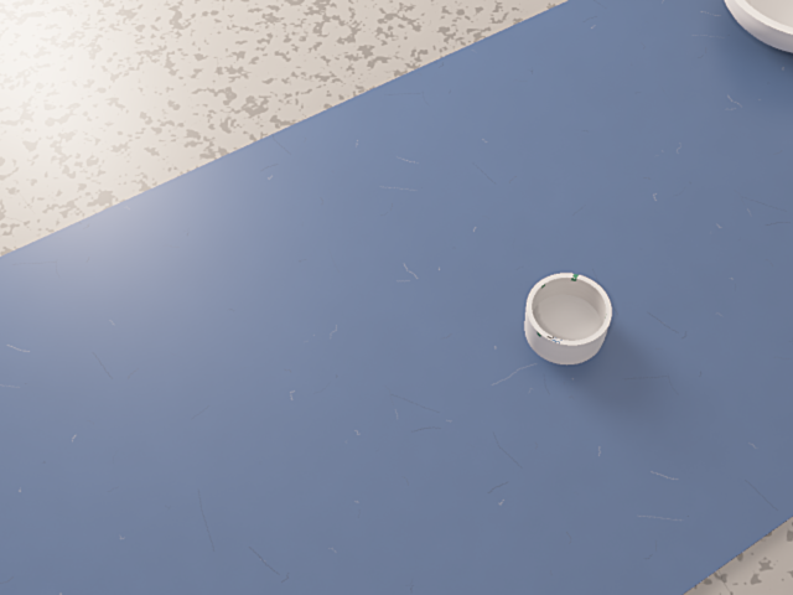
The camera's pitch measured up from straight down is 33°.
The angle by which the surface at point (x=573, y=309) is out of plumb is 90°.
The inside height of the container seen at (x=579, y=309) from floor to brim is 1.2 cm.
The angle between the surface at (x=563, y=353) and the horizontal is 88°.
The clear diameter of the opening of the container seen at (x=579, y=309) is 2.9 cm.
